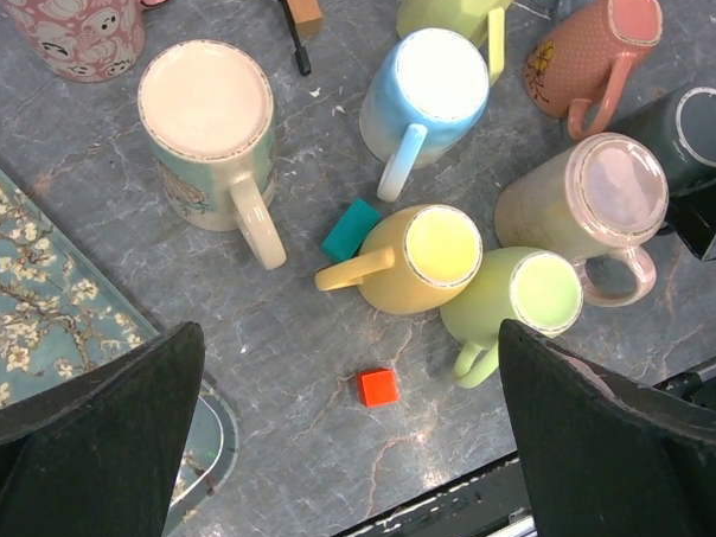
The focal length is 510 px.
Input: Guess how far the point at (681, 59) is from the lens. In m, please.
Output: approx. 0.536 metres
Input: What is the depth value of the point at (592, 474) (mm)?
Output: approx. 92 millimetres
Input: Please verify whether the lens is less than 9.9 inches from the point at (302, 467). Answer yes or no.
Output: no
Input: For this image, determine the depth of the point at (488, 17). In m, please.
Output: approx. 0.398 metres
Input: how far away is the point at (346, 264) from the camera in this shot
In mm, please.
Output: approx. 365 millimetres
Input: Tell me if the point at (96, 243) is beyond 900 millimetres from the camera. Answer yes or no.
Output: no
